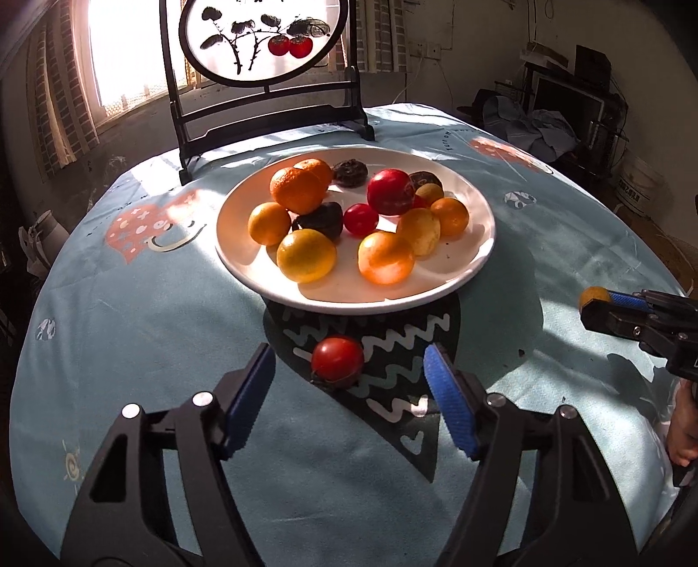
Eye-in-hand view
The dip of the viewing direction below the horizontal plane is 48 degrees.
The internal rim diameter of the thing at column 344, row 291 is 24.9 cm.
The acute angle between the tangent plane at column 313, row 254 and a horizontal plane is 50 degrees.
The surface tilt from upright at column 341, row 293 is 85 degrees.
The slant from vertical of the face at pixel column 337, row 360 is 68 degrees.
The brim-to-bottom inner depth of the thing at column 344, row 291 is 3.0 cm.
